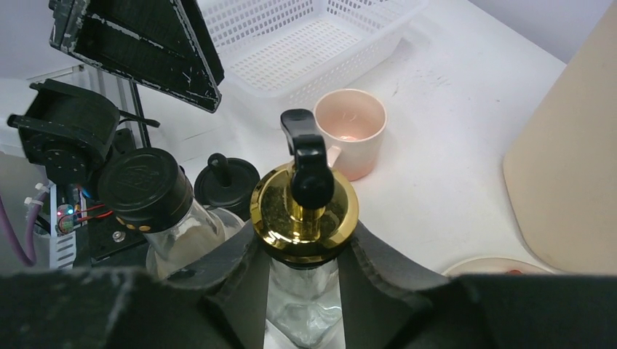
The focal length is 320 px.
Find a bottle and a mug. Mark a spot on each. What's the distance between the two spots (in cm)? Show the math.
Bottle: pixel (305, 199), depth ≈ 9.4 cm
Mug: pixel (350, 112), depth ≈ 41.5 cm
Difference across the image ≈ 10.8 cm
Depth difference = 41.5 − 9.4 = 32.1 cm
Distance = √(difference across the image² + depth difference²) = √(10.8² + 32.1²) = 33.9 cm
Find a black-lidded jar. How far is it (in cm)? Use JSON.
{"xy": [144, 185], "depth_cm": 12.1}
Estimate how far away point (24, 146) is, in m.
0.30
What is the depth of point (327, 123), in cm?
40.7
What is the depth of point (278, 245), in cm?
10.1
